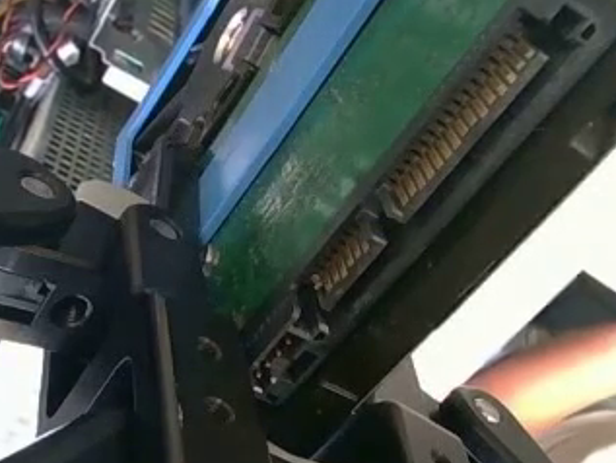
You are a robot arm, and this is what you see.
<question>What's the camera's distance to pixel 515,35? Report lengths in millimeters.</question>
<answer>92 mm</answer>
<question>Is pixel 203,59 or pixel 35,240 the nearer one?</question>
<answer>pixel 35,240</answer>
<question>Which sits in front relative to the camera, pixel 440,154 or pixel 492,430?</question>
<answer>pixel 440,154</answer>
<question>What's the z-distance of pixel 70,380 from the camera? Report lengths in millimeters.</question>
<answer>106 mm</answer>
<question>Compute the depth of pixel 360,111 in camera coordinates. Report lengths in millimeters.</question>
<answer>110 mm</answer>
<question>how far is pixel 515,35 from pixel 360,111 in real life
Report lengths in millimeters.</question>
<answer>25 mm</answer>
